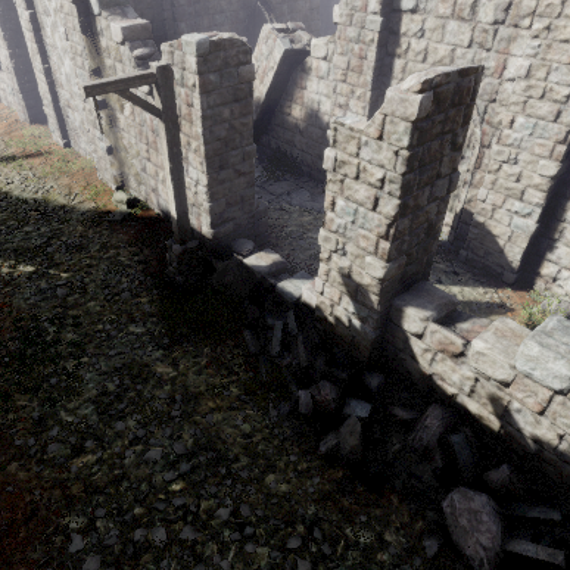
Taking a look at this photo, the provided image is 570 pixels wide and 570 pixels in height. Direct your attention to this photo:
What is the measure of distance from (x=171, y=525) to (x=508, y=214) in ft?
29.5

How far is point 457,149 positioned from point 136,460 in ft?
21.2

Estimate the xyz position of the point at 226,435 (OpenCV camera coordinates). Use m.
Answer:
(-0.99, 2.41, 7.59)

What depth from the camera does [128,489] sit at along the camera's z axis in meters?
6.73

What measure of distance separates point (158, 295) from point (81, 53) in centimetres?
712

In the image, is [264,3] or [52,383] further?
[264,3]

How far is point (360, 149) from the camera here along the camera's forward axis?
6333 mm

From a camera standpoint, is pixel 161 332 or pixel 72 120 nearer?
pixel 161 332

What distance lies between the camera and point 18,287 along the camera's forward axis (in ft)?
33.5

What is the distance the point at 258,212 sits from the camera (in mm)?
11554

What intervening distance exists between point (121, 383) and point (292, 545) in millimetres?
3967

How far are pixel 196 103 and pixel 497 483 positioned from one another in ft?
26.1

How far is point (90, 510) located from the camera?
645 centimetres

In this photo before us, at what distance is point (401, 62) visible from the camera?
11.3m

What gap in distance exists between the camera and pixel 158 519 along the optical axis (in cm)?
644

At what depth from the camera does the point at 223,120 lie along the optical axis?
9305 mm

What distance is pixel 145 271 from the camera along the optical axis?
11032 millimetres

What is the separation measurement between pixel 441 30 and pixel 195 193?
6.34 m

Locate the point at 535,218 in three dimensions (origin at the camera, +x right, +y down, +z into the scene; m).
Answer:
(5.07, -1.38, 10.25)

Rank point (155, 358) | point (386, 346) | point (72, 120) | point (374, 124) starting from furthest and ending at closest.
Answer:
point (72, 120)
point (155, 358)
point (386, 346)
point (374, 124)

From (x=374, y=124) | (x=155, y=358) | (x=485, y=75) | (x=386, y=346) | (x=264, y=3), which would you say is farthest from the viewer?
(x=264, y=3)

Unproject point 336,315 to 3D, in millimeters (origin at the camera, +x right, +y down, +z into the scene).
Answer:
(836, 519, 8247)

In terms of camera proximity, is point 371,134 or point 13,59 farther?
point 13,59
